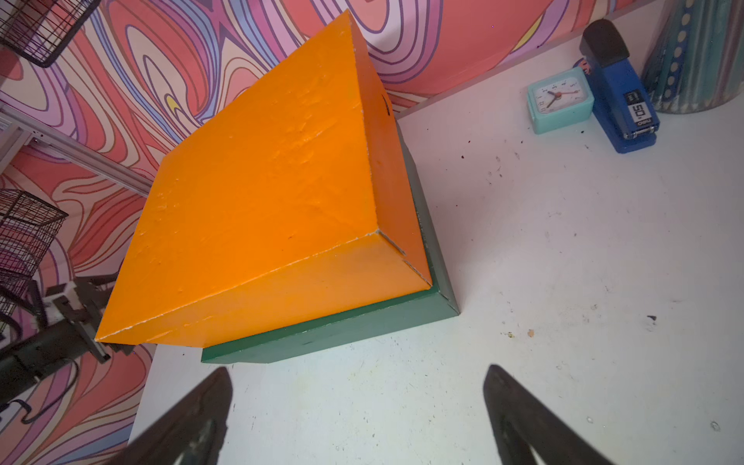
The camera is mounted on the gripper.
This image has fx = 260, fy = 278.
Tell me how far into the scene the blue stapler sits, measured from the camera. Approx. 29.2 cm.
What distance is the dark green shoebox from the camera at? Approx. 26.5 cm.
Need to know how long the blue stapler is before moving on. Approx. 16.1 cm.
